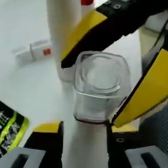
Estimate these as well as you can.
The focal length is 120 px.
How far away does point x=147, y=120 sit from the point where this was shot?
I'd say 16.5 cm.
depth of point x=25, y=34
Around 27.4 cm.
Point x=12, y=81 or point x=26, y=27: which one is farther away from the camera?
That's point x=26, y=27.
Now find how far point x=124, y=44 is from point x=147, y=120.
My estimate is 18.3 cm.
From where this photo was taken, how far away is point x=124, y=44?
Approximately 26.1 cm.
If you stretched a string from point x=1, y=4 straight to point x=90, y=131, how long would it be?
Around 90.3 cm, point to point.
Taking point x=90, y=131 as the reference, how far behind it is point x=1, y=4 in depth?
Point x=1, y=4 is 35.7 cm farther back.
